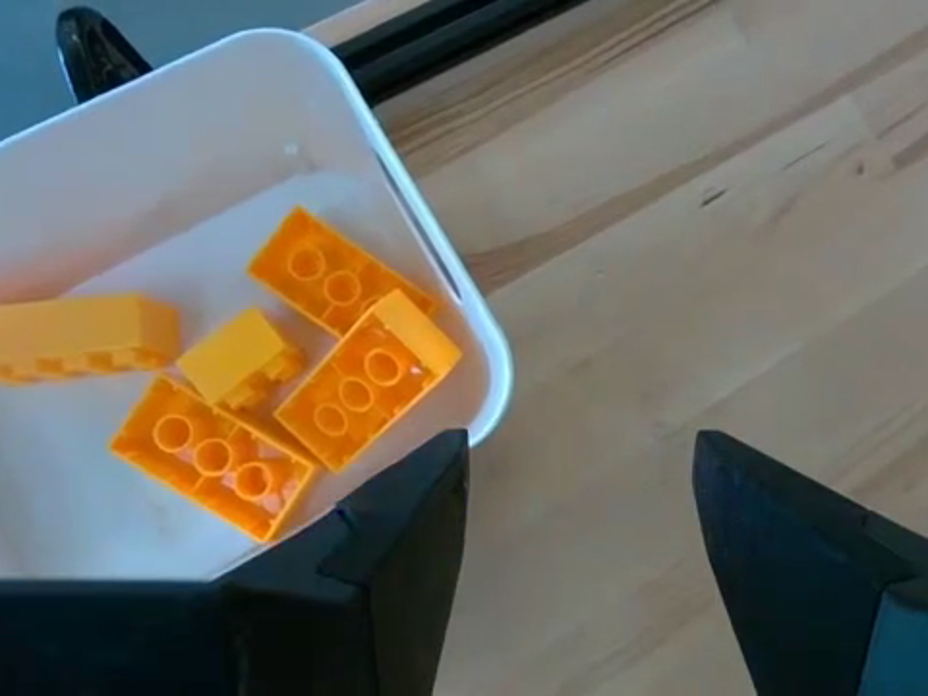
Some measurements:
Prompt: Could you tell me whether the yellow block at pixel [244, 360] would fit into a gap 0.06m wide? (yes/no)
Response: Yes.

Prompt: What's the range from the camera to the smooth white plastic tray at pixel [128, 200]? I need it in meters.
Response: 0.220m.

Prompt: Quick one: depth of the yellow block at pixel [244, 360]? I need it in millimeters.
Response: 214mm.

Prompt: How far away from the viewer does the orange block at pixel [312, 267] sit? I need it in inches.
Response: 9.1in.

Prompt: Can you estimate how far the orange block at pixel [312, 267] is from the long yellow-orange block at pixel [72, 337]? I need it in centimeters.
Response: 8.2cm.

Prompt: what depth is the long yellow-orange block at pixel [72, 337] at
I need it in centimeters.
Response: 21.1cm.

